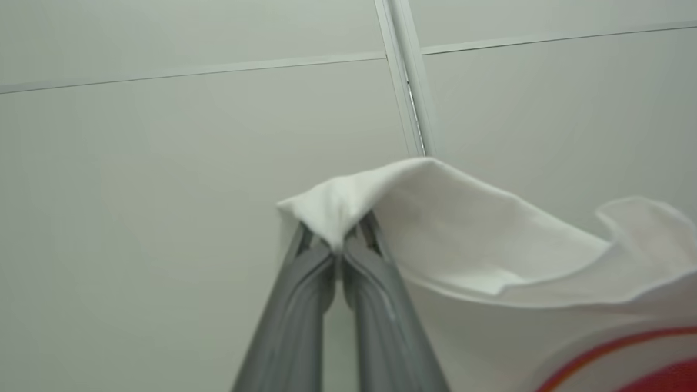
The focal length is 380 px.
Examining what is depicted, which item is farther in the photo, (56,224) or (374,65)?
(374,65)

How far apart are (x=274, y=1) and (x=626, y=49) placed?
657mm

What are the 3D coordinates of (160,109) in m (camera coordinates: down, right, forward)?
(-0.134, -0.290, 0.569)

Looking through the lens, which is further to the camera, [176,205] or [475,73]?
[475,73]

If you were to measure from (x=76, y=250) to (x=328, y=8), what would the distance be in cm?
54.5

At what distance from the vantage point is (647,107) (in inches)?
25.69

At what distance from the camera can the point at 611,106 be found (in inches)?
25.55

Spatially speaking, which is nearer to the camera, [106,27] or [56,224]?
[56,224]

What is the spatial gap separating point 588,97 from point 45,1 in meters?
0.947

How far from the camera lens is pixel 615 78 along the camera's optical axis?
0.662 metres

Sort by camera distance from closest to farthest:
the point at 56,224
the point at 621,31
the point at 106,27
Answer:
1. the point at 56,224
2. the point at 106,27
3. the point at 621,31

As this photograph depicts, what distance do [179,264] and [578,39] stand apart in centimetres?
77.9

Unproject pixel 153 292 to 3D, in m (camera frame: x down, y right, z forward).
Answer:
(0.128, -0.259, 0.503)

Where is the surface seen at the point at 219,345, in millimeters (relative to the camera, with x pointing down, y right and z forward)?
(193, -166, 494)

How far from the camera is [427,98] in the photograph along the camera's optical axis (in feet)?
2.029

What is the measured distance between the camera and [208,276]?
1.692 ft

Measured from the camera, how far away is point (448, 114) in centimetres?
61.8

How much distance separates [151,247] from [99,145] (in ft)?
0.575

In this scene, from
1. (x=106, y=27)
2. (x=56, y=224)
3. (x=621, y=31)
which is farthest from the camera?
(x=621, y=31)

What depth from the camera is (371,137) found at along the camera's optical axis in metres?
0.594

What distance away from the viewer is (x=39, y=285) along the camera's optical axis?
1.597 feet

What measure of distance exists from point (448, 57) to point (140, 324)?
2.043 feet

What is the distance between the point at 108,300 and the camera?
493mm
